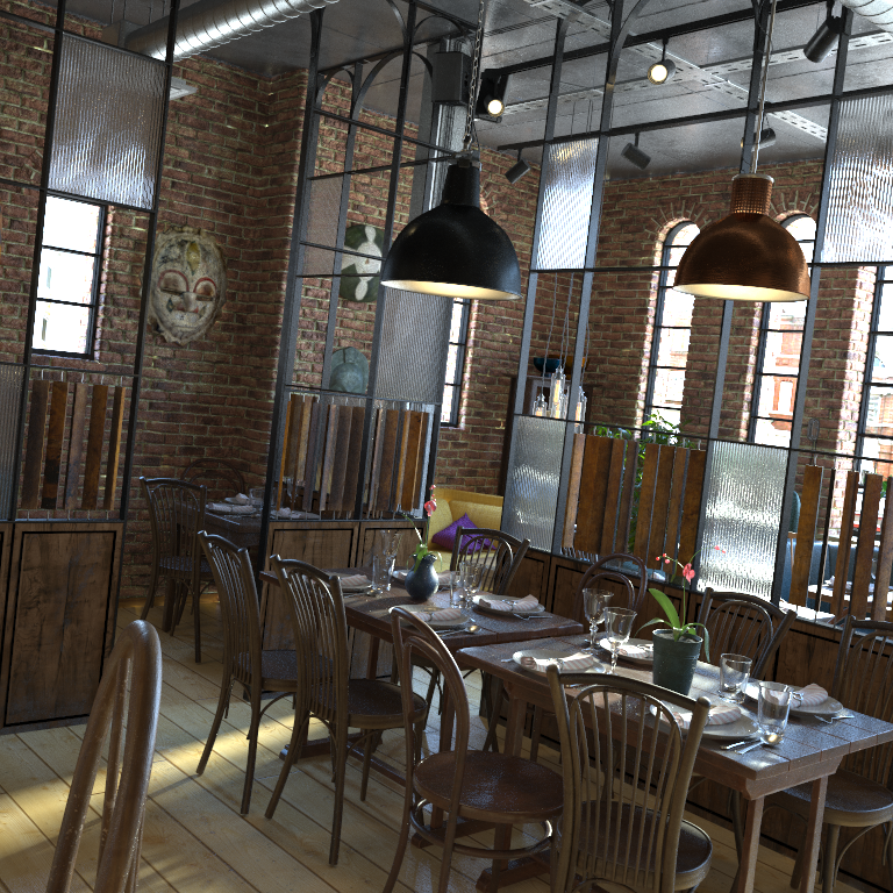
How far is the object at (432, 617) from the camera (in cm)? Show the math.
Edges: (400, 608), (469, 614)
Real size ≈ 23.2 cm
Size in pixels = √((469 − 400)² + (614 − 608)²) = 69 px
Focal length ≈ 1020 px
Depth = focal length × real size ÷ size in pixels = 1020 × 23.2 ÷ 69 = 343.0 cm
